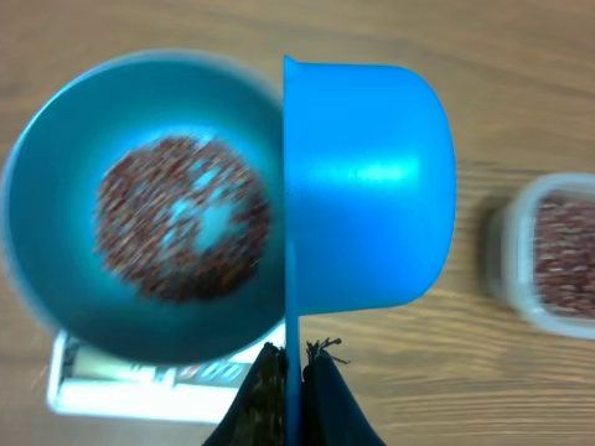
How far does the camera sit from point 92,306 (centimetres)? 22.5
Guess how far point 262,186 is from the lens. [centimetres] 27.8
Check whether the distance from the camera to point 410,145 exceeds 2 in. Yes.
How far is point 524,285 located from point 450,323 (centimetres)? 8.4
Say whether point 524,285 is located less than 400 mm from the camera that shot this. Yes.
